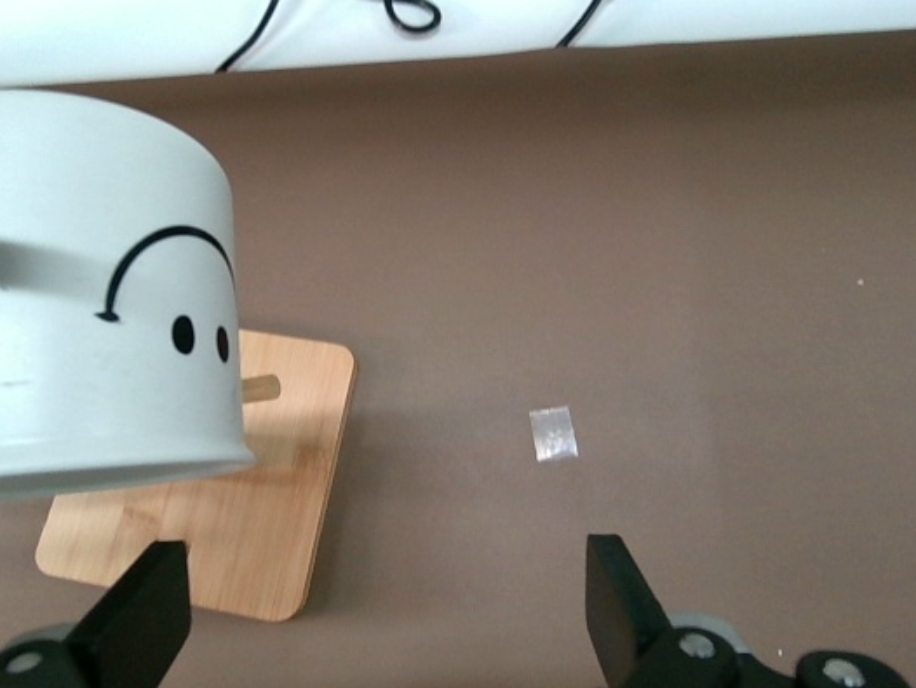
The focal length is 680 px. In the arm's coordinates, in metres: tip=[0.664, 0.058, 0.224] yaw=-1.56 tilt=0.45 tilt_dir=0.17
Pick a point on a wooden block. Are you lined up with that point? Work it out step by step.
Wooden block: pixel (248, 525)
Going straight down, the gripper lands at: (449, 548)
Error right in the picture ~ -0.115 m
Error up in the picture ~ 0.014 m
Picture right, in the arm's axes = (cos(yaw), sin(yaw)) = (cos(-1.56), sin(-1.56)) = (0.011, -1.000)
Picture up, in the arm's axes = (-sin(yaw), cos(yaw)) = (1.000, 0.011)
Move = error right * picture right + error up * picture up = -0.115 * (0.011, -1.000) + 0.014 * (1.000, 0.011) = (0.013, 0.115) m
Target = tip + move = (0.664, 0.058) + (0.013, 0.115) = (0.677, 0.173) m
Distance to move = sqrt(0.013**2 + 0.115**2) = 0.116 m
Lined up (within 0.02 m)? 0.116 >= 0.02, so no
